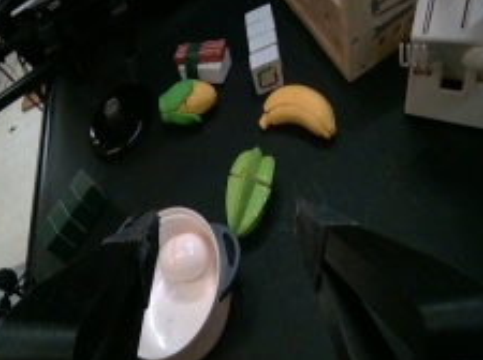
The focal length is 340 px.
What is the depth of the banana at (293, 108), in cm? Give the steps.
Actual size ≈ 7.5 cm
Endpoints: (264, 104), (332, 114)
Size in pixels = √((332 − 264)² + (114 − 104)²) = 69 px
Depth = focal length × actual size / size in pixels = 340 × 7.5 / 69 = 37.0 cm
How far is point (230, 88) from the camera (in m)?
0.45
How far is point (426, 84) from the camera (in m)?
0.30
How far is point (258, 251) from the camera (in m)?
0.34
